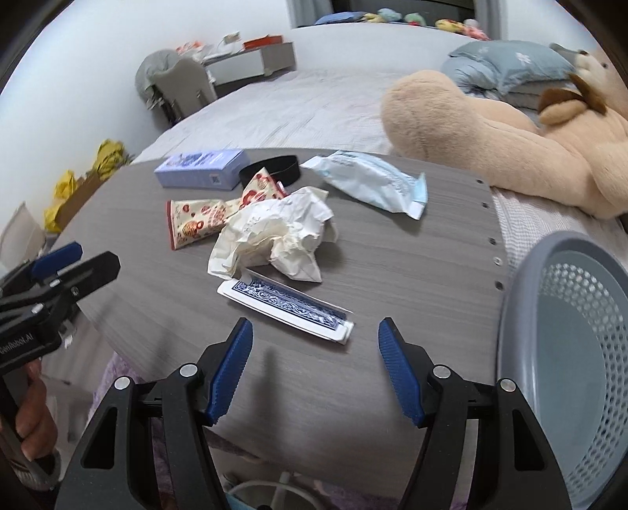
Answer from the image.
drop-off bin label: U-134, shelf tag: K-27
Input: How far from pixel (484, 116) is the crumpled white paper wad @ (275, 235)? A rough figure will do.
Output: About 0.66 metres, straight-line.
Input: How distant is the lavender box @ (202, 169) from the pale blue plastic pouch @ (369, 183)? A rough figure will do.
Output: Close to 0.19 metres.
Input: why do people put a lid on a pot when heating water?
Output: It keeps the heat in so the water boils faster.
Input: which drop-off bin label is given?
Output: Bin label U-134
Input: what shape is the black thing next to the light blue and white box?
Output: It's round, like a ring or a shallow dish.
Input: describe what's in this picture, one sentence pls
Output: A gripper with blue fingertips is over a grey table holding wrappers, a crumpled white paper and a small box, with a bed and a big tan plush toy behind it.
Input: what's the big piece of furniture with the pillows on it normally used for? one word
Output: Sleeping
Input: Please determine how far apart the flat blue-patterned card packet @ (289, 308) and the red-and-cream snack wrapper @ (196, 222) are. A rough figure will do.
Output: They're about 0.12 metres apart.
